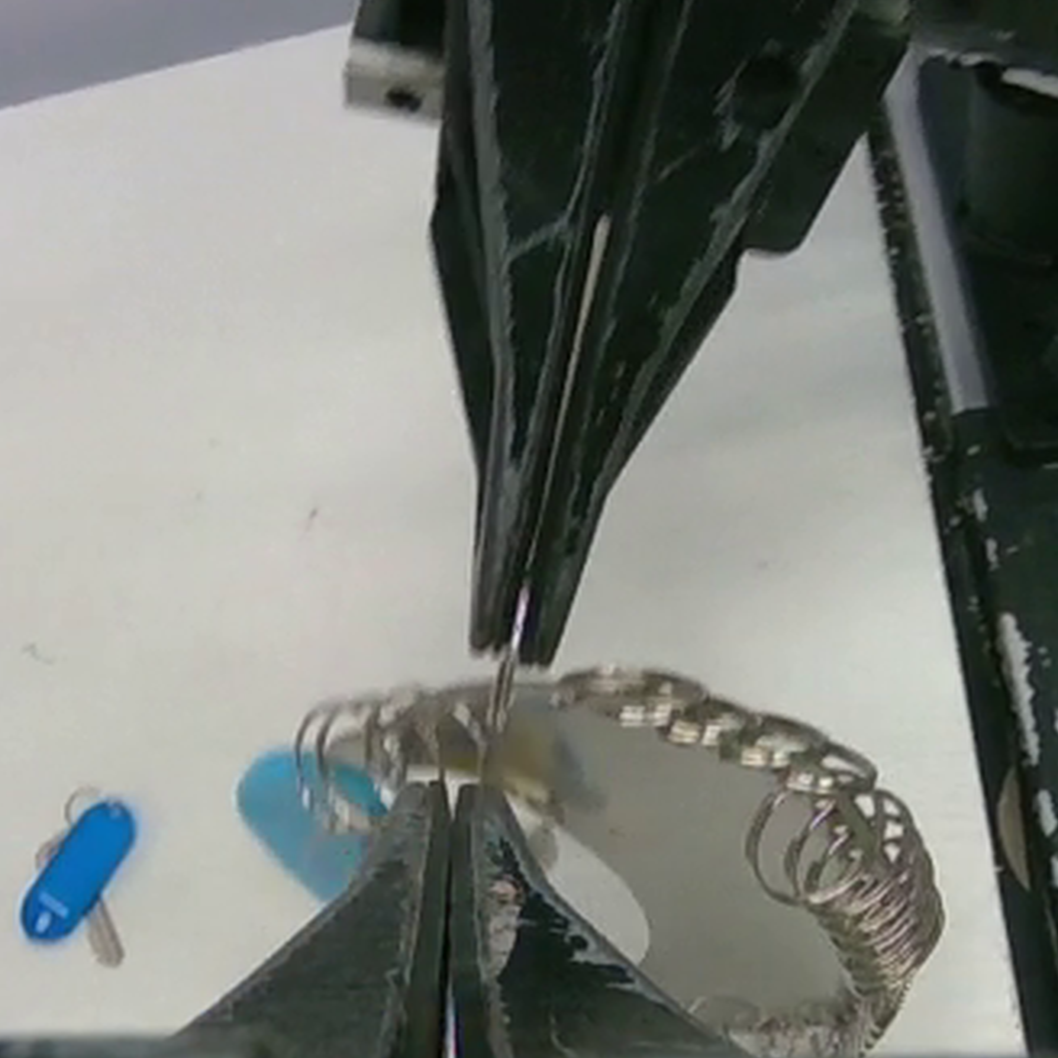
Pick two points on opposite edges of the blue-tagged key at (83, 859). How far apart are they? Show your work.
Physical size ≈ 4.5 cm
Endpoints: (50, 940), (108, 800)
Size in pixels = sqrt((108 - 50)^2 + (940 - 800)^2) = 152 px
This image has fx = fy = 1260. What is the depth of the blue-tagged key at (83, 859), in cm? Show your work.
Distance from the camera = focal length * physical size / size in pixels = 1260 * 4.5 / 152 = 37.3 cm
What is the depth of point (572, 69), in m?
0.14
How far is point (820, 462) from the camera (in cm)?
40.2
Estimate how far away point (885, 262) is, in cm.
44.2
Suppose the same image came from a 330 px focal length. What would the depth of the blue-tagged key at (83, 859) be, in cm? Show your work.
Distance from the camera = focal length * physical size / size in pixels = 330 * 4.5 / 152 = 9.8 cm
